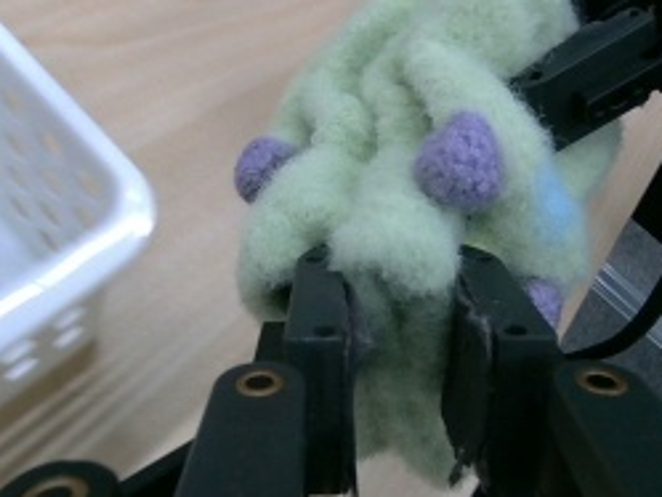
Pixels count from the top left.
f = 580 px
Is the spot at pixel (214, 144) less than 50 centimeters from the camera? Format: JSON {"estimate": true}
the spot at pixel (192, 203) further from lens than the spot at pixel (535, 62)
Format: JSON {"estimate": true}
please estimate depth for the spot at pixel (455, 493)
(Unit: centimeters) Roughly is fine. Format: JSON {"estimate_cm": 21}
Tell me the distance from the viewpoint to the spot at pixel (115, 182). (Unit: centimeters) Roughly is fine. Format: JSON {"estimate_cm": 13}
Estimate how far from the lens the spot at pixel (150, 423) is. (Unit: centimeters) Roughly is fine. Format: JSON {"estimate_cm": 19}
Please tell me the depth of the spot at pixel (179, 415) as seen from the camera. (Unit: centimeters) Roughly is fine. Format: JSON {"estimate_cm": 19}
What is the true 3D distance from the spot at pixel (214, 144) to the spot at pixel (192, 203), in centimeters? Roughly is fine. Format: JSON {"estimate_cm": 3}
